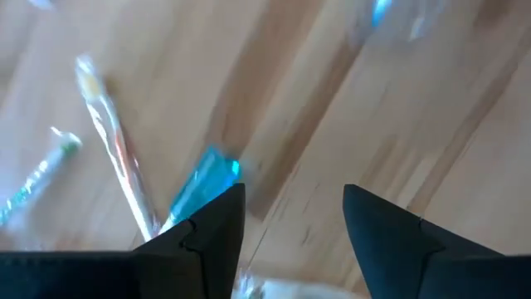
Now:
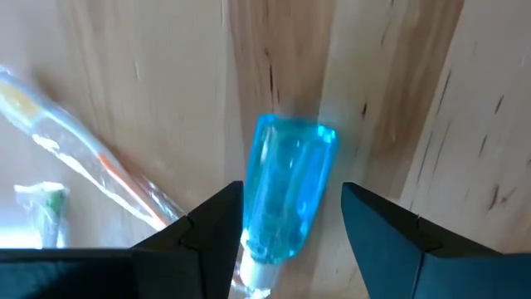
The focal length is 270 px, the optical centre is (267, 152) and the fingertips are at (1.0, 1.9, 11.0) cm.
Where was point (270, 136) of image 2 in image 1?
[210, 160]
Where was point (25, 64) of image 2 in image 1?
[106, 68]
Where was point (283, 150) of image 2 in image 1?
[213, 168]
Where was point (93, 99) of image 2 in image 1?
[132, 103]
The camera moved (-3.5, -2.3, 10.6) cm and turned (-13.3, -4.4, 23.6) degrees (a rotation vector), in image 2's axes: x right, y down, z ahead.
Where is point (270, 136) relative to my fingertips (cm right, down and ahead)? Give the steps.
Same point in image 1: (210, 160)
Lens distortion: small
With the camera's turn undone = (210, 160) rotated by (13.3, 4.4, -23.6) degrees = (226, 117)
Disparity in x = 226 - 270 = -44 px
Pixels from centre = 226 - 267 = -41 px
Depth = (focal length * move right - pixels from centre * move ahead) / disparity = (270 * (-3.5) - (-41) * 10.6) / (-44) = (-945 - (-434.6)) / (-44) = -510.4 / (-44) = 11.6 cm
Right of the camera = (x - centre x) * depth / focal length = (270 - 267) * 11.6 / 270 = 0.1 cm
Down from the camera = (y - centre y) * depth / focal length = (136 - 152) * 11.6 / 270 = -0.7 cm
Offset = (right, down, depth) - fingertips = (0.1, -0.7, 11.6) - (1.0, 1.9, 11.0) = (-0.9, -2.6, 0.6) cm
Between the fingers? no
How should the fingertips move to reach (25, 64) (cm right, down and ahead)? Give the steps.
Same point in image 1: (106, 68)
Lens distortion: small
With the camera's turn undone = (106, 68) rotated by (13.3, 4.4, -23.6) degrees = (89, 73)
Disparity in x = 89 - 25 = 64 px
Pixels from centre = 89 - 267 = -178 px
Depth = (focal length * move right - pixels from centre * move ahead) / disparity = (270 * (-3.5) - (-178) * 10.6) / 64 = (-945 - (-1886.8)) / 64 = 941.8 / 64 = 14.7 cm
Right of the camera ≈ -13.4 cm
Down from the camera ≈ -4.9 cm
Offset = (right, down, depth) - fingertips = (-13.4, -4.9, 14.7) - (1.0, 1.9, 11.0) = (-14.4, -6.8, 3.7) cm
Between the fingers? no
